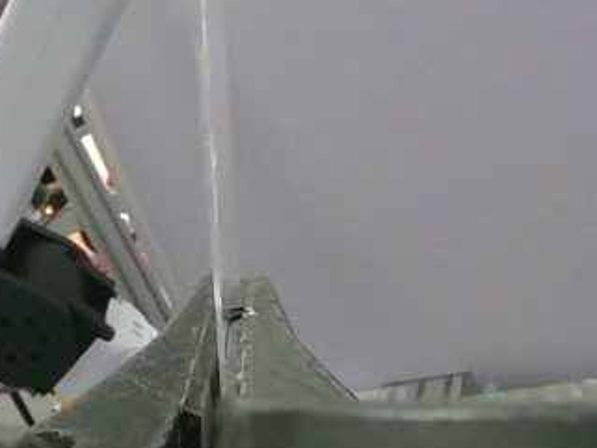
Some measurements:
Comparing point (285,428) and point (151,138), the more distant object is point (151,138).
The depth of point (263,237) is 33.0 inches.
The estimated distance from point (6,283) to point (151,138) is 15.7 inches.
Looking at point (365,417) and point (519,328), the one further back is point (519,328).
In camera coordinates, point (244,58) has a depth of 29.4 inches.
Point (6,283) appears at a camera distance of 17.5 inches.
